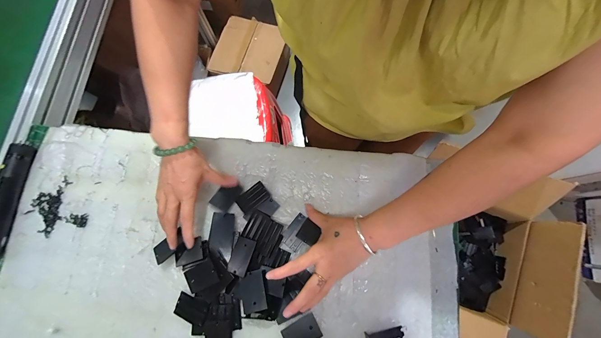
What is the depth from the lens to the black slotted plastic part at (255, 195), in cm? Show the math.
Edge pixels: (239, 208), (266, 188)
True size across the view ≈ 5.8 cm
Size in the image = sqrt((266 - 239)^2 + (208 - 188)^2) = 34 px
Focal length ≈ 260 px
Distance = focal length * true size / size in the image = 260 * 5.8 / 34 = 44.4 cm
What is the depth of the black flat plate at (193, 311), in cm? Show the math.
Edge pixels: (176, 303), (206, 316)
True size across the view ≈ 5.1 cm
Size in the image = sqrt((206 - 176)^2 + (316 - 303)^2) = 33 px
Distance = focal length * true size / size in the image = 260 * 5.1 / 33 = 40.2 cm
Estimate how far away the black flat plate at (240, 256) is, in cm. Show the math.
Edge pixels: (247, 238), (234, 274)
True size across the view ≈ 6.1 cm
Size in the image = sqrt((247 - 234)^2 + (274 - 238)^2) = 38 px
Distance = focal length * true size / size in the image = 260 * 6.1 / 38 = 41.7 cm
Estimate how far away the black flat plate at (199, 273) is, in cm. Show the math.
Edge pixels: (188, 285), (216, 272)
True size across the view ≈ 5.0 cm
Size in the image = sqrt((216 - 188)^2 + (285 - 272)^2) = 31 px
Distance = focal length * true size / size in the image = 260 * 5.0 / 31 = 41.9 cm
